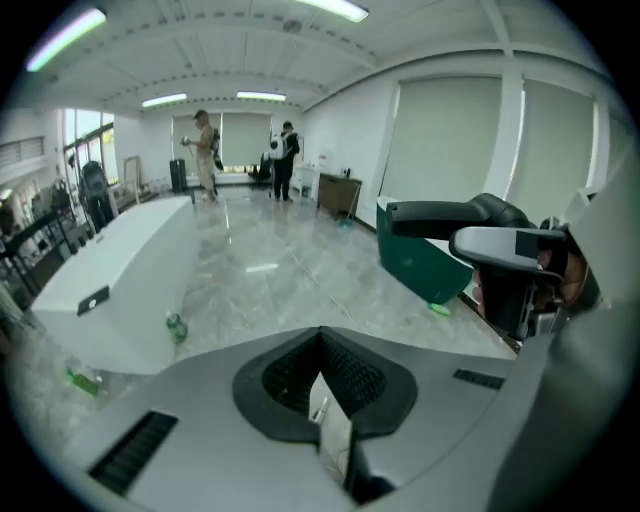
The surface at [364, 181] is how far from the camera in centimeters?
Roughly 257cm.

nearer the camera? the surface at [254, 314] or the surface at [192, 180]
The surface at [254, 314].

Let me know the depth of the surface at [367, 327]. Measure in centimeters.
Roughly 99cm.

Need depth of the surface at [253, 308] from the camera. Measure in centimeters.
Roughly 100cm.

